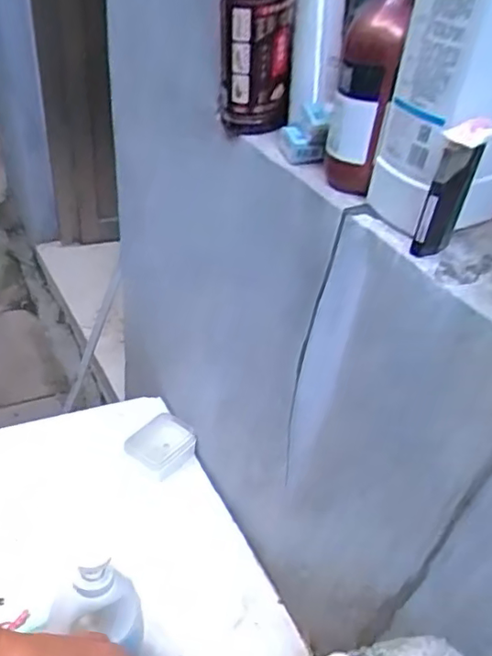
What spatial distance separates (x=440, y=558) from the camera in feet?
1.712

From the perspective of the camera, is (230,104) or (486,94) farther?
(230,104)

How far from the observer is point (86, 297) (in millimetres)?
2075

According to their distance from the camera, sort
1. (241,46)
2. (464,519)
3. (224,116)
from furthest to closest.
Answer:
(224,116) > (241,46) > (464,519)

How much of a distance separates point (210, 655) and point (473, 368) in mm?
519

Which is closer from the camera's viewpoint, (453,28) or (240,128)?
(453,28)

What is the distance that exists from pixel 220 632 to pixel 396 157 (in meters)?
0.613

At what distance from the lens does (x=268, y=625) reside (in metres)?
0.761

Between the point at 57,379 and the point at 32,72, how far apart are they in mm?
878

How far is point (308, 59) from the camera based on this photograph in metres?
0.681

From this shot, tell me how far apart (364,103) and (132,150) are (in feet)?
1.967

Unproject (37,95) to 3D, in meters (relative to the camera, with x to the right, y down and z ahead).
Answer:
(-0.643, -0.661, 1.848)

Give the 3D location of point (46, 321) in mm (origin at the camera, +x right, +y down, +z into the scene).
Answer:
(-690, -17, 1928)

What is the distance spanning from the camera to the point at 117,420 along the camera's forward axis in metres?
1.028

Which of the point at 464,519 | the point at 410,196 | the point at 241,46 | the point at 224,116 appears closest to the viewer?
the point at 464,519

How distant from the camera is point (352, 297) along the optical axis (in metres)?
0.580

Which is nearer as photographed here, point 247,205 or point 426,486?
point 426,486

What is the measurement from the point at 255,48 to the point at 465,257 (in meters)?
0.318

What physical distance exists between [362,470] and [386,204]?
253mm

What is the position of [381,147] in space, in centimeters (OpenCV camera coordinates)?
(10.2, -13.3, 55.7)

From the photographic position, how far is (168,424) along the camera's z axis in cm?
100.6

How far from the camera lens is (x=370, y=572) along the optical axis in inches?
24.34

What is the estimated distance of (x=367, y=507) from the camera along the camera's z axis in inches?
24.21
